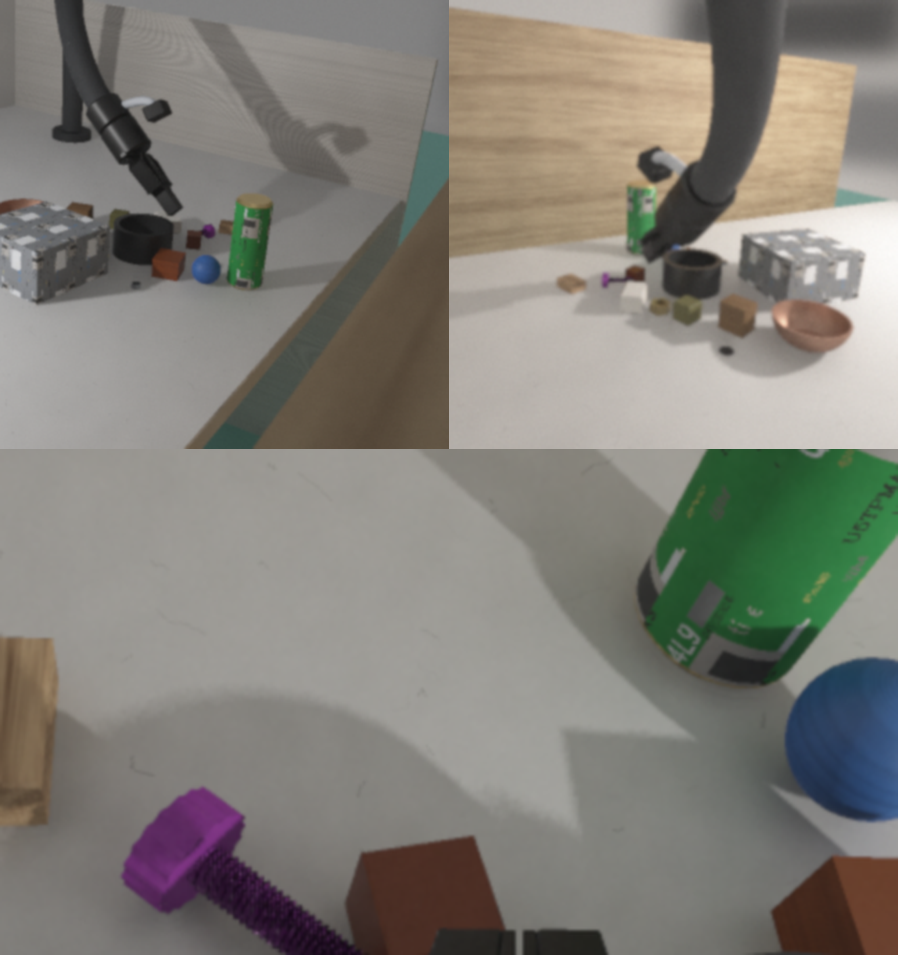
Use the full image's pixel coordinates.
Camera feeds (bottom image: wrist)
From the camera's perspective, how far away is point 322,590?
260 millimetres

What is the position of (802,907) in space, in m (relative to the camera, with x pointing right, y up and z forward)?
(0.082, -0.048, 0.217)

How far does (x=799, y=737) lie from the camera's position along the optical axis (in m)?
0.24

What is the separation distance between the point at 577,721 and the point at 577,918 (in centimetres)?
5.7

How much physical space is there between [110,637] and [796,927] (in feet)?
0.57

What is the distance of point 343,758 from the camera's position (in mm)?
229

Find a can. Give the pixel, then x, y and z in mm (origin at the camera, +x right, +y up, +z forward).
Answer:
(802, 506), at (82, 45, 220)

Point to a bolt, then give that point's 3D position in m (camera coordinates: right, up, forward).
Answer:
(204, 863), at (-0.047, -0.031, 0.189)

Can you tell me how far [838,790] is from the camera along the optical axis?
9.12 inches

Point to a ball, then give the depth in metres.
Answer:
(871, 739), 0.224 metres

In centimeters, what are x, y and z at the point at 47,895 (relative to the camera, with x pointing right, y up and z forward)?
(-7.8, -3.8, 19.4)

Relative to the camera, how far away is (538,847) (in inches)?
8.91

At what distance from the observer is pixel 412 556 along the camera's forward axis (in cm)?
27.6

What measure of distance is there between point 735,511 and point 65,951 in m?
0.18

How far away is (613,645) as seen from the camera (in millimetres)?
273

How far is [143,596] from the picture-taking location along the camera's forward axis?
0.24 metres

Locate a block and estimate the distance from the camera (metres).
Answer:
(413, 907), 0.183 metres
